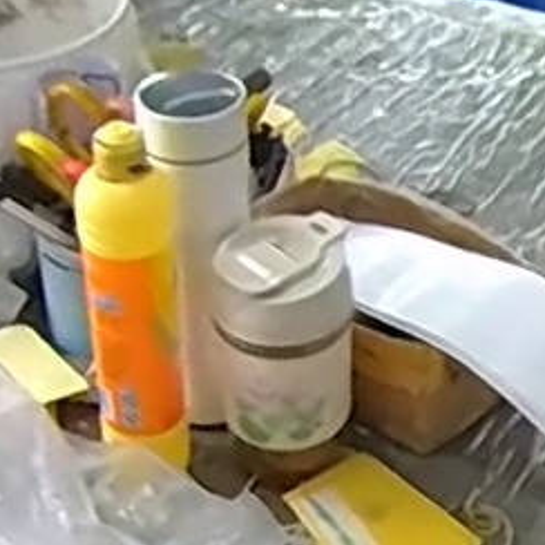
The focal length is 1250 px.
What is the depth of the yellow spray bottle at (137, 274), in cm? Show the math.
Edges: (120, 120), (138, 444)
Actual size ≈ 18.6 cm
Size in the image = √((138 − 120)² + (444 − 120)²) = 324 px
Depth = focal length × actual size / size in the image = 1250 × 18.6 / 324 = 71.8 cm
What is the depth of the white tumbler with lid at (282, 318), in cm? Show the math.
Edges: (273, 216), (295, 452)
Actual size ≈ 14.3 cm
Size in the image = √((295 − 273)² + (452 − 216)²) = 237 px
Depth = focal length × actual size / size in the image = 1250 × 14.3 / 237 = 75.4 cm
